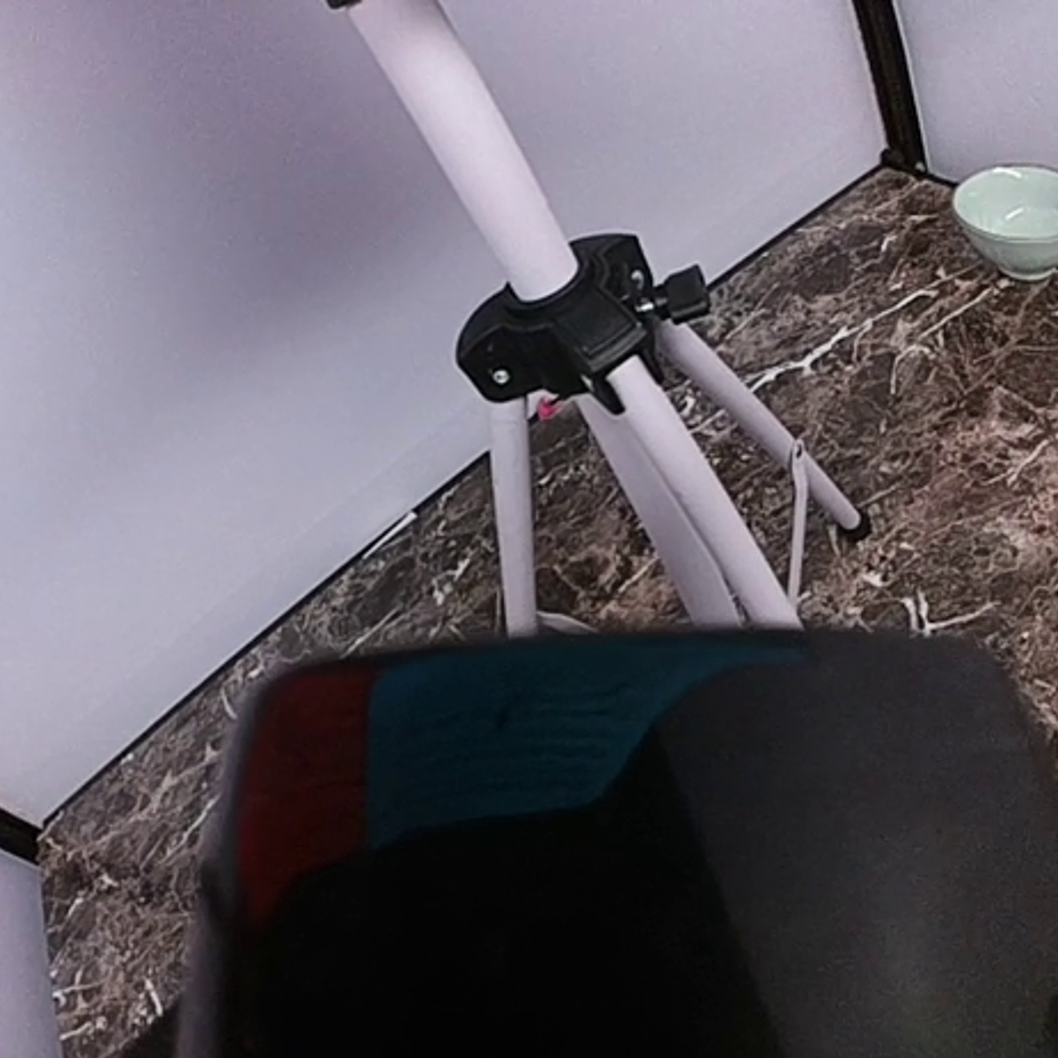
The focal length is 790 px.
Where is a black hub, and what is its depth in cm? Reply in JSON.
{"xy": [566, 333], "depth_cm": 18.8}
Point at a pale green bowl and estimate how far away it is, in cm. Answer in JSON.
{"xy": [1027, 218], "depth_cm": 51.2}
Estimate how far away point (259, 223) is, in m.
0.506
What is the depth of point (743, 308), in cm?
64.8
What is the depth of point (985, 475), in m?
0.446
